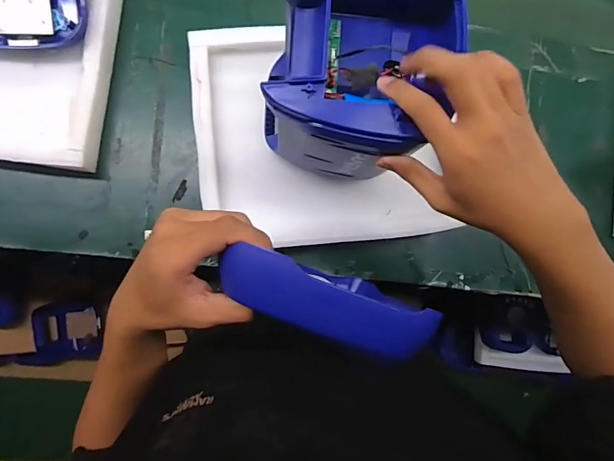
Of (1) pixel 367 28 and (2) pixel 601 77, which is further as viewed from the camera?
(2) pixel 601 77

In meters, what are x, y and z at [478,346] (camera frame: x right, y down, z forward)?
(0.479, 0.323, 1.081)

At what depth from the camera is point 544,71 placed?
0.600 meters

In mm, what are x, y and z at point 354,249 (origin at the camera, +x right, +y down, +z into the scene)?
(69, 28, 560)

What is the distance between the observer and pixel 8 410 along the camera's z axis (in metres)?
1.182

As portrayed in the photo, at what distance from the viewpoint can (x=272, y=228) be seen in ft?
1.783

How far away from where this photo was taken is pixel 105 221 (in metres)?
0.533

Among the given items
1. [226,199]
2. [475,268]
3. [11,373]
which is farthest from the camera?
[11,373]

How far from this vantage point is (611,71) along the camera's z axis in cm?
61.8

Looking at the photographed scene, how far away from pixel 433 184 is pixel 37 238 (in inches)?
19.88

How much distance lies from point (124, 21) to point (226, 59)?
6.46 inches

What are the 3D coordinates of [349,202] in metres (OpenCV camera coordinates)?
(0.061, -0.039, 0.551)

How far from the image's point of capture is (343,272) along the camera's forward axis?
56.4 cm

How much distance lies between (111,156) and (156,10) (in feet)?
0.703

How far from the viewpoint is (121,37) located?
1.766 ft

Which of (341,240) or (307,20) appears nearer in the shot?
(307,20)

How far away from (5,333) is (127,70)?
978 millimetres

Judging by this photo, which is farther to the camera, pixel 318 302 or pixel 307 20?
pixel 307 20

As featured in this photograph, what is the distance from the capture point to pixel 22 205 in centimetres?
51.4

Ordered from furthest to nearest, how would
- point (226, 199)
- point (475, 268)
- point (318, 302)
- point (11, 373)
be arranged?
1. point (11, 373)
2. point (475, 268)
3. point (226, 199)
4. point (318, 302)

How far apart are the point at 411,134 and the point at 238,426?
27.2 centimetres

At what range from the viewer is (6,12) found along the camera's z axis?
0.481 meters

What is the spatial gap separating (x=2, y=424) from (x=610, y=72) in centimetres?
174.6
